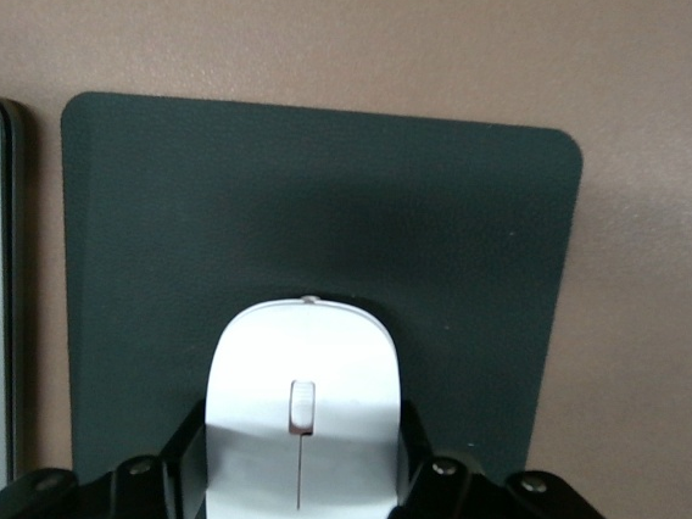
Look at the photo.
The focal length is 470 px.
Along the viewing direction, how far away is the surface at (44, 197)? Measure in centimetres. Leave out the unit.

15.1

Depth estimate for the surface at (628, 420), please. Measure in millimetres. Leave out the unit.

162

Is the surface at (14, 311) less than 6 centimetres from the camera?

No.

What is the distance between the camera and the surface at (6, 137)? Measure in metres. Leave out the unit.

0.140

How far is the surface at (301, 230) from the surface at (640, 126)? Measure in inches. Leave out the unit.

4.2

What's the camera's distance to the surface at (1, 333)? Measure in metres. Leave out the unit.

0.150

